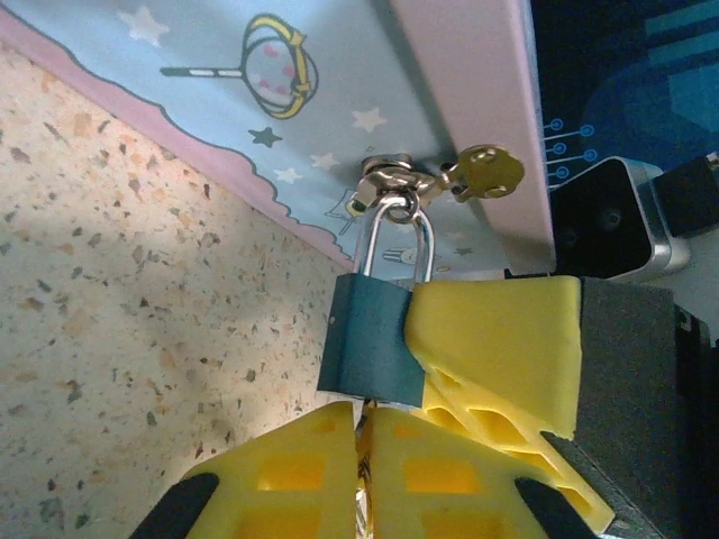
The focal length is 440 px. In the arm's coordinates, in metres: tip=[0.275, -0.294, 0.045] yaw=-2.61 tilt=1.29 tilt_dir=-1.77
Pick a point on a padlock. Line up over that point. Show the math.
Padlock: at (371, 337)
Spot straight below the gripper: (236, 426)
Error right in the picture ≈ -0.009 m (measured in the arm's xy plane; from this camera angle, the point appears right of the landing spot)
Error up in the picture ≈ 0.018 m
Picture right, in the arm's axes = (cos(yaw), sin(yaw)) = (cos(-2.61), sin(-2.61)) = (-0.862, -0.507)
Picture up, in the arm's axes = (-sin(yaw), cos(yaw)) = (0.507, -0.862)
Move = error right × picture right + error up × picture up = -0.009 × (-0.862, -0.507) + 0.018 × (0.507, -0.862) = (0.017, -0.011) m
New position = tip + move = (0.275, -0.294) + (0.017, -0.011) = (0.292, -0.305) m
Length of the move = √(0.017² + (-0.011)²) = 0.02025 m
Lined up to begin with (within 0.02 m)? 0.02025 ≥ 0.02, so no
